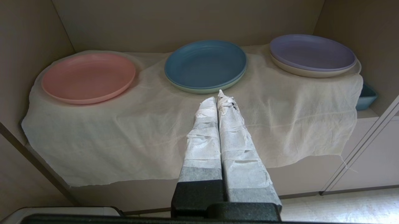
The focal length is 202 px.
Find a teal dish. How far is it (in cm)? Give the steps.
Pixel: (366, 96)
Edges: (364, 110), (371, 87)
Apparent size = √((371 − 364)² + (110 − 87)²) = 24 px
True size ≈ 5.7 cm
Depth = focal length × true size / apparent size = 202 × 5.7 / 24 = 48.0 cm
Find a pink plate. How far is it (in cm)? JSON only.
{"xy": [89, 77], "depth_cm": 48.8}
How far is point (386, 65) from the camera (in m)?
0.439
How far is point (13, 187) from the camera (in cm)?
47.6
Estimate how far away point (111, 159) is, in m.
0.461
